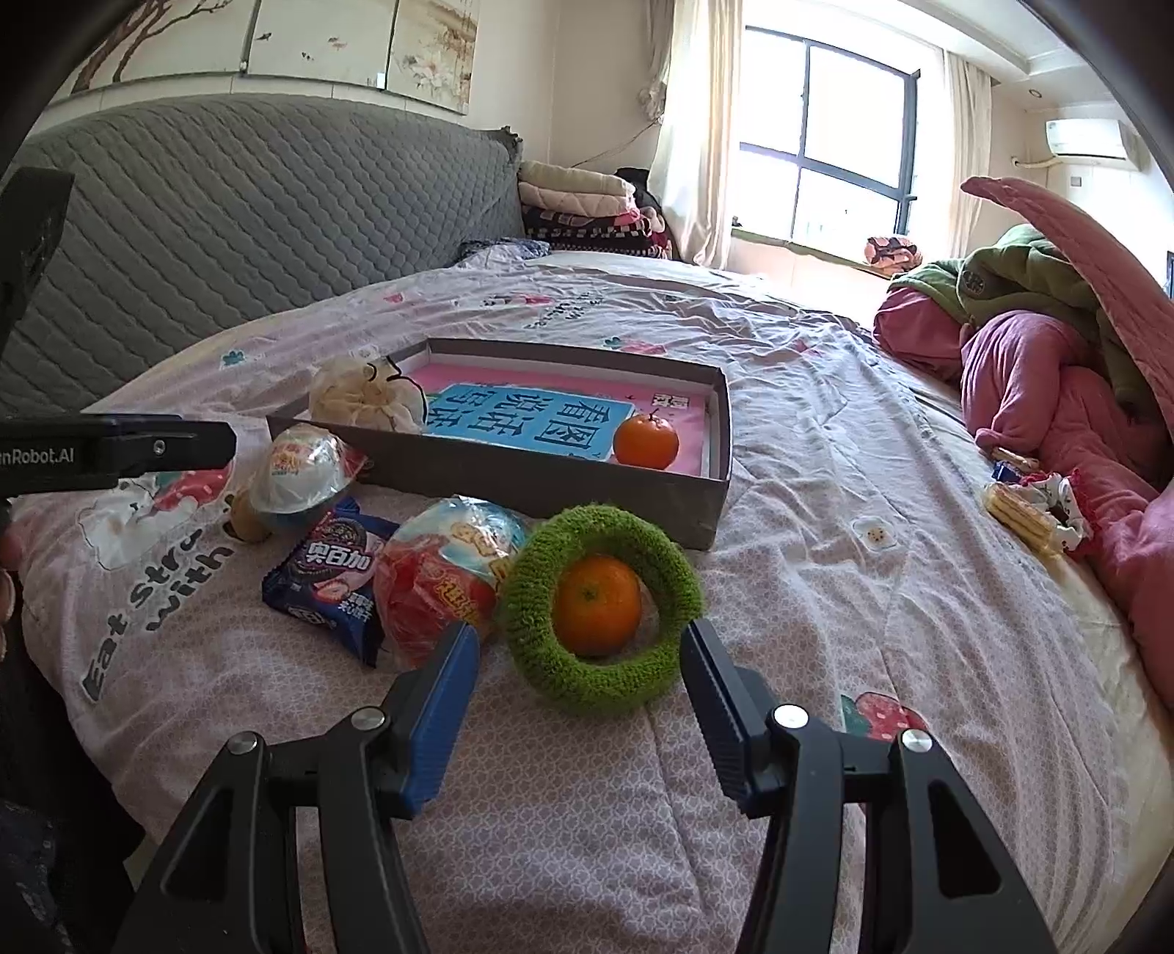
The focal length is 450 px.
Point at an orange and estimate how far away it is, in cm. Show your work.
Position in the image: (646, 439)
Endpoints: (615, 433), (678, 444)
Span in pixels = √((678 - 615)² + (444 - 433)²) = 64 px
True span ≈ 3.7 cm
Depth = focal length · true span / span in pixels = 450 · 3.7 / 64 = 26.0 cm
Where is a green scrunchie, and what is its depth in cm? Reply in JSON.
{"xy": [580, 687], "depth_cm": 13.2}
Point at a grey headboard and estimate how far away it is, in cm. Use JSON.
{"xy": [368, 200], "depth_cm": 85.7}
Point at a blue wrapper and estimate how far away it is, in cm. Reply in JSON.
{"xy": [320, 584], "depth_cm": 16.4}
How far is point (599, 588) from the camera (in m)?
0.159
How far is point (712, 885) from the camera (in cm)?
9.4
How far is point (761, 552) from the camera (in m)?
0.205
